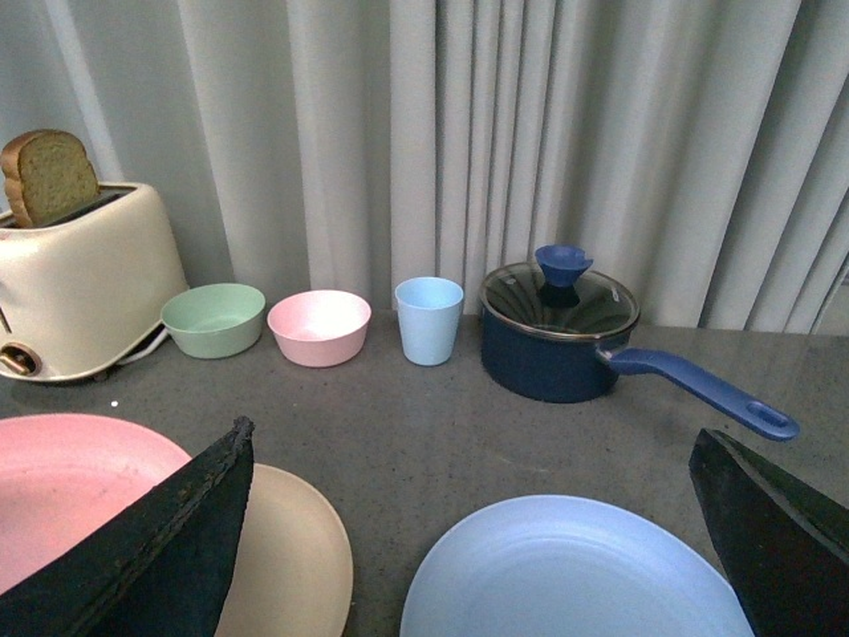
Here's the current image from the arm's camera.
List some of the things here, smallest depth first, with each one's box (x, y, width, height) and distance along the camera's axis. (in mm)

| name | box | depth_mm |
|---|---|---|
| pink plate | [0, 414, 190, 179] | 337 |
| beige plate | [216, 464, 137, 173] | 361 |
| light blue plate | [401, 495, 352, 142] | 376 |
| cream toaster | [0, 183, 187, 199] | 513 |
| bread slice | [0, 129, 99, 99] | 548 |
| light blue cup | [395, 277, 68, 89] | 587 |
| dark blue saucepan | [480, 246, 320, 195] | 619 |
| pink bowl | [268, 289, 103, 79] | 657 |
| green bowl | [162, 284, 103, 74] | 663 |

